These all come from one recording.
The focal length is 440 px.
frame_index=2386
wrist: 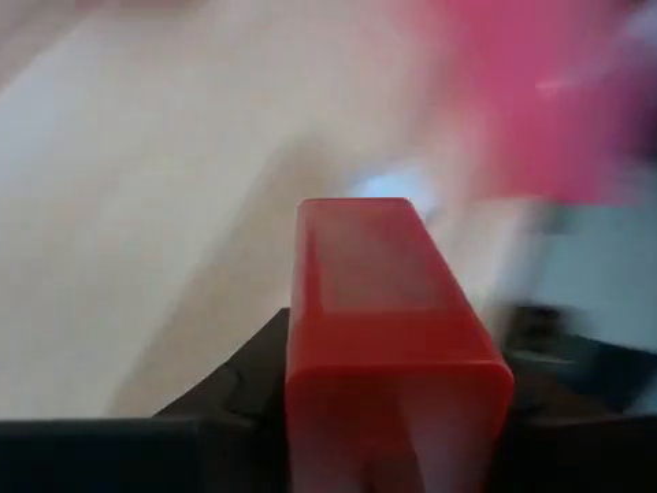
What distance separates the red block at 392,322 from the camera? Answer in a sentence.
The estimated depth of the red block at 392,322 from the camera is 6.6 centimeters.
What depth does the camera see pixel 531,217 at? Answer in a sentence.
From where the picture was taken, pixel 531,217 is about 36.9 centimeters away.
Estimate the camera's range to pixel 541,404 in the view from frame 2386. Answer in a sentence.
The estimated depth of pixel 541,404 in the view from frame 2386 from the camera is 6.1 centimeters.
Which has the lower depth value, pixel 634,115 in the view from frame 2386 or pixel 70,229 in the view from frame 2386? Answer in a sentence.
Of pixel 634,115 in the view from frame 2386 and pixel 70,229 in the view from frame 2386, the lower depth value goes to pixel 70,229 in the view from frame 2386.
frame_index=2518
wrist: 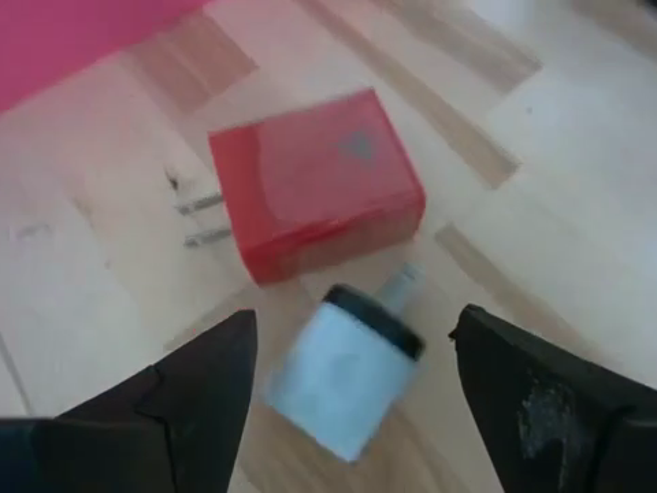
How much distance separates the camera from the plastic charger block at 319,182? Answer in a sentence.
The image puts the plastic charger block at 319,182 at a depth of 12.8 centimeters.
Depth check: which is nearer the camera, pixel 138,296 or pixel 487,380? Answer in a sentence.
Checking pixel 138,296 against pixel 487,380, the one with less depth is pixel 487,380.
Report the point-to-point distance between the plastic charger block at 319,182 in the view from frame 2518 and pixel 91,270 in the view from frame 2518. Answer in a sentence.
The plastic charger block at 319,182 in the view from frame 2518 and pixel 91,270 in the view from frame 2518 are 9.1 centimeters apart.
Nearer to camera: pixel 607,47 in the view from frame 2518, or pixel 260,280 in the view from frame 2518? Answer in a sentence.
Looking at pixel 607,47 in the view from frame 2518 and pixel 260,280 in the view from frame 2518, what sits nearer the lens is pixel 260,280 in the view from frame 2518.
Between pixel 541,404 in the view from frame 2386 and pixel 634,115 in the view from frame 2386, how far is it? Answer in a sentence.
From pixel 634,115 in the view from frame 2386 to pixel 541,404 in the view from frame 2386 it is 41.5 centimeters.
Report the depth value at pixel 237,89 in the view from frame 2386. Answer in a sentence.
The camera sees pixel 237,89 in the view from frame 2386 at a depth of 18.2 centimeters.
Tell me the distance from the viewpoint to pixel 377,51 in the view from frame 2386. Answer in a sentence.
From the lens, pixel 377,51 in the view from frame 2386 is about 23.5 centimeters away.
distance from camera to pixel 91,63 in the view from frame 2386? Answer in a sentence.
The camera is separated from pixel 91,63 in the view from frame 2386 by 14.5 centimeters.
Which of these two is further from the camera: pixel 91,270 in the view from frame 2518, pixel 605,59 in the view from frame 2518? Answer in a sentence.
Comparing how far pixel 91,270 in the view from frame 2518 and pixel 605,59 in the view from frame 2518 are from the camera, the farther is pixel 605,59 in the view from frame 2518.
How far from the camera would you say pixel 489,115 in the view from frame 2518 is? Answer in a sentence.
From where the picture was taken, pixel 489,115 in the view from frame 2518 is about 17.7 centimeters away.
